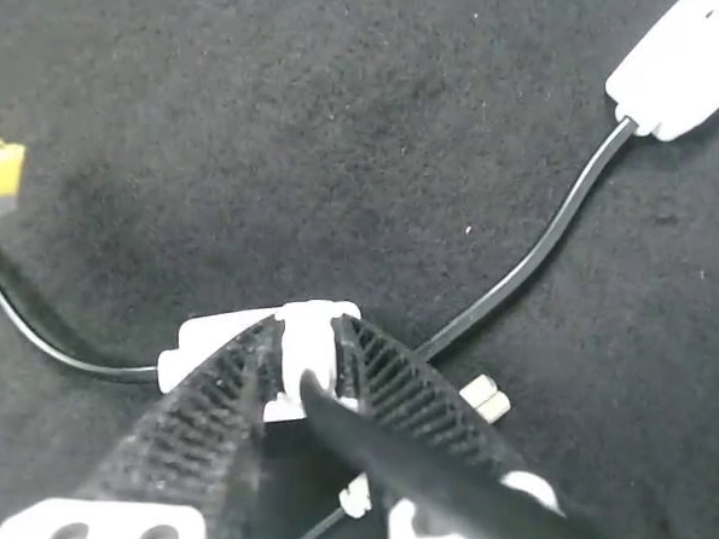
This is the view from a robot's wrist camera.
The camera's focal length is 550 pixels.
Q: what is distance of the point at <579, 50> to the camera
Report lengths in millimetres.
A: 168
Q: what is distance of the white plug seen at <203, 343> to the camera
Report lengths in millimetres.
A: 132
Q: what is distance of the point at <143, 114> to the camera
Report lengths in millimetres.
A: 170
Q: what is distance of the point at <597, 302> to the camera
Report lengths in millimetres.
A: 159
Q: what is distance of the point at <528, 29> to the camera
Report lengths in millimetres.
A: 170
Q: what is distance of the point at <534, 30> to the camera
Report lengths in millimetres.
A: 170
